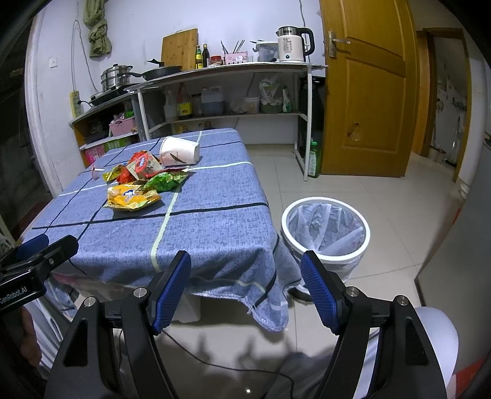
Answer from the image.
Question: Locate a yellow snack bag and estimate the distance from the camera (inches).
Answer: [132, 196], 11.5 in

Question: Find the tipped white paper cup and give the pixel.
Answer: [179, 152]

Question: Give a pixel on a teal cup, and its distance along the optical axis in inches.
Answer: Not in view.

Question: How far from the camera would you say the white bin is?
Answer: 22.4 in.

